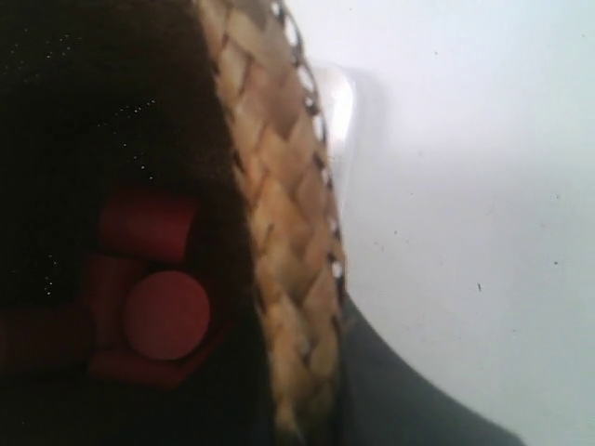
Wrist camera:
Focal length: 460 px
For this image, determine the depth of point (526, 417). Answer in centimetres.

31.6

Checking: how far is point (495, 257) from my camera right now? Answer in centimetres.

33.9

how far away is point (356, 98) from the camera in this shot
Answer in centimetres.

36.5

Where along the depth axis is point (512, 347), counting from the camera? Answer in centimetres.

32.6

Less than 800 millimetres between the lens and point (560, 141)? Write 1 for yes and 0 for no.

1

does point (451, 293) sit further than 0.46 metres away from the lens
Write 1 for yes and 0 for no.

0

